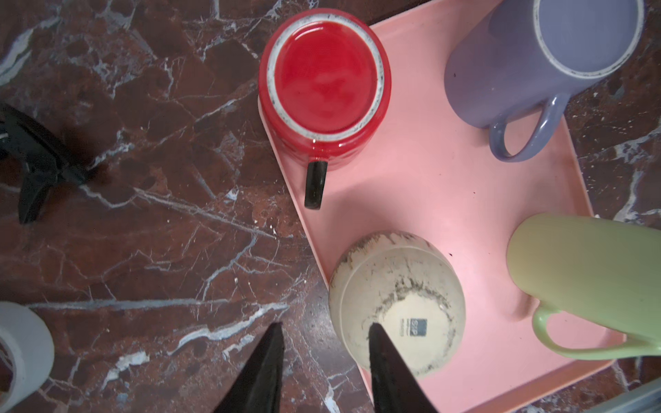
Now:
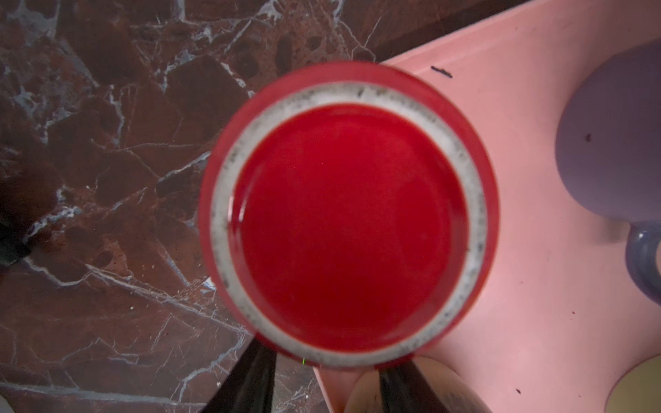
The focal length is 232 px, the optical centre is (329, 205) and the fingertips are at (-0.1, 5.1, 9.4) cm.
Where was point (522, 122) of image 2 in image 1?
[424, 73]
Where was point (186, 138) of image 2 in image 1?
[217, 91]
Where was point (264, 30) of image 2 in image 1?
[269, 24]
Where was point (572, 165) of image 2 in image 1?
[454, 92]
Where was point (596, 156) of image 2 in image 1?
[461, 83]
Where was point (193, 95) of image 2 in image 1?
[222, 64]
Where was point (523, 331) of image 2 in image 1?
[447, 208]
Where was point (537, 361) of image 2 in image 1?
[459, 229]
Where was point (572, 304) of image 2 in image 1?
[472, 187]
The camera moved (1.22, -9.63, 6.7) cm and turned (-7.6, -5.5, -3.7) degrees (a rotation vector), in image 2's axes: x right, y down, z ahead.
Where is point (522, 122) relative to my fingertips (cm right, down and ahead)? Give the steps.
Same point in image 1: (424, 73)
Lens distortion: small, but non-square pixels can throw off triangulation
Estimated depth ≈ 13.1 cm
Right of the camera ≈ 10.9 cm
Down from the camera ≈ -4.4 cm
From the fingertips = (right, down, depth) - fingertips = (10.9, -4.4, 13.1) - (-0.1, 5.1, 9.4) = (11.0, -9.5, 3.7) cm
Between the fingers? no
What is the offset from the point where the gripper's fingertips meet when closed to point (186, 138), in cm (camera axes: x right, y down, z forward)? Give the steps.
Same point in image 1: (217, 91)
Lens distortion: small, but non-square pixels can throw off triangulation
Estimated depth ≈ 14.6 cm
Right of the camera ≈ -9.0 cm
Down from the camera ≈ -3.9 cm
From the fingertips = (right, down, depth) - fingertips = (-9.0, -3.9, 14.6) - (-0.1, 5.1, 9.4) = (-8.9, -9.0, 5.2) cm
Between the fingers? no
